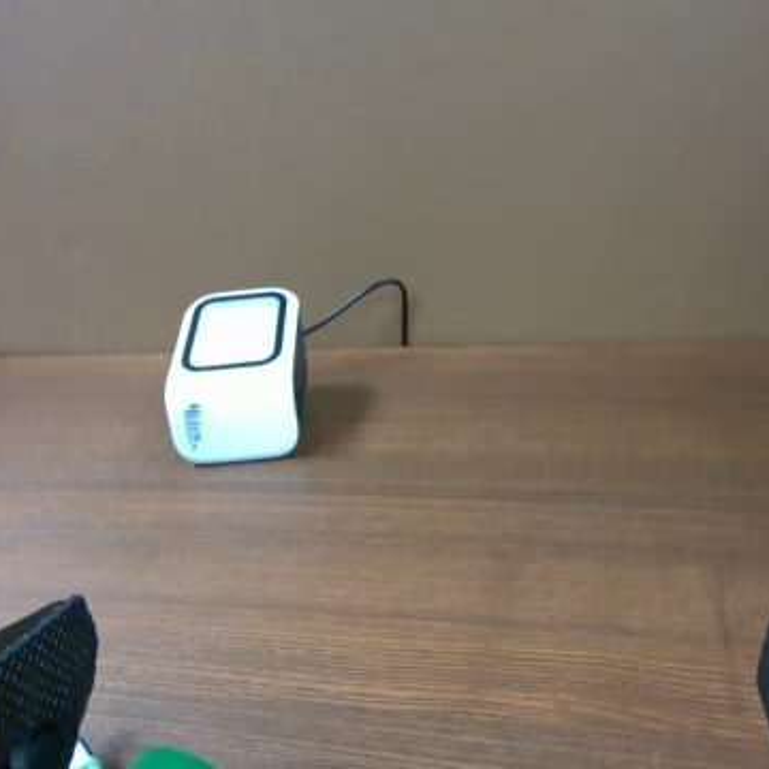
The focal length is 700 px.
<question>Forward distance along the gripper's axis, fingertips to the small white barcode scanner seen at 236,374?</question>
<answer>35.9 centimeters</answer>
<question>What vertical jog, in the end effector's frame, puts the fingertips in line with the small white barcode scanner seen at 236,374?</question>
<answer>down by 12.0 centimeters</answer>
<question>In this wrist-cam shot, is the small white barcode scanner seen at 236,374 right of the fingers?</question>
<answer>no</answer>
